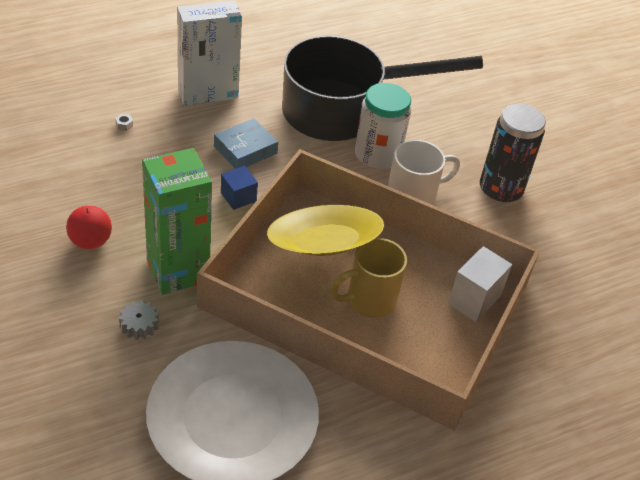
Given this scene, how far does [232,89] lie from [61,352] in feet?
1.939

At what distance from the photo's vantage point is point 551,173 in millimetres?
1689

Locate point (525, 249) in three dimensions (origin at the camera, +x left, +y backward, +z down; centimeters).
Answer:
(-30.2, -146.4, 1.4)

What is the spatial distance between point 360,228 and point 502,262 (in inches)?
8.29

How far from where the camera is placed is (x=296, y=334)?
1.352 metres

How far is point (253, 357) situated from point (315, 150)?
448mm

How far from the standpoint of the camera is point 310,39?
1.723 metres

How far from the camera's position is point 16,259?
4.761ft

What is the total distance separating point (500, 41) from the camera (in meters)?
1.934

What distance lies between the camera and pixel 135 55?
1.797 metres

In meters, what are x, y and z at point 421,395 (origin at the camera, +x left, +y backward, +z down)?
(-0.133, -1.308, 0.204)

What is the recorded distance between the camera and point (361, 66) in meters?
1.754

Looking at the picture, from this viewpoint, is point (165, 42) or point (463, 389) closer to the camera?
point (463, 389)

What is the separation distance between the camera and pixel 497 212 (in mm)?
1613

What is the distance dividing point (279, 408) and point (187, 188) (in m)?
0.313

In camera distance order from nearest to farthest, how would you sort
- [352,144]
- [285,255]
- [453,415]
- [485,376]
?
[453,415]
[485,376]
[285,255]
[352,144]

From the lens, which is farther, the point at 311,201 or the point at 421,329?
the point at 311,201
